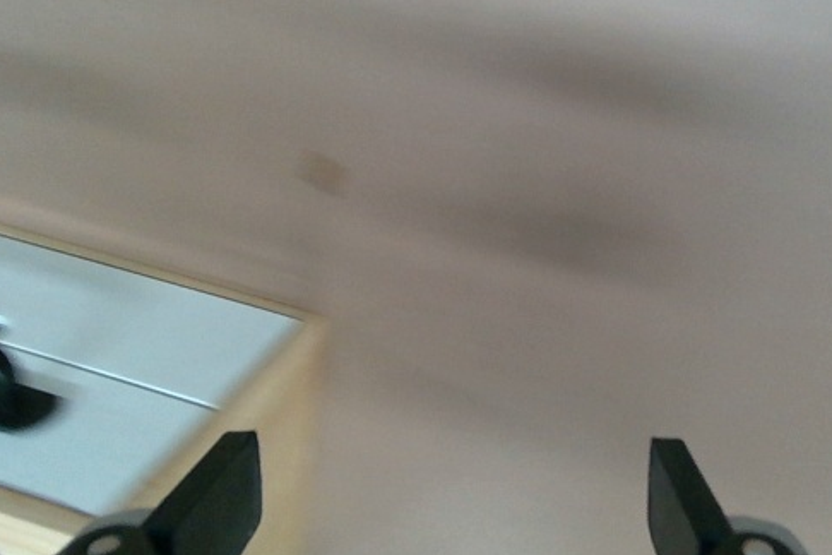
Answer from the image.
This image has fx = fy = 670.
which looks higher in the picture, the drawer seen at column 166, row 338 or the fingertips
The drawer seen at column 166, row 338 is higher in the picture.
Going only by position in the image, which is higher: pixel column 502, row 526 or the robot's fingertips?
In the image, the robot's fingertips appear higher than pixel column 502, row 526.
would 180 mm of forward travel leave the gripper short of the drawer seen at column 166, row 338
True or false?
true
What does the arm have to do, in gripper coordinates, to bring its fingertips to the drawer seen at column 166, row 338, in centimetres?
It's 19 cm left, 5 cm down and 24 cm forward.
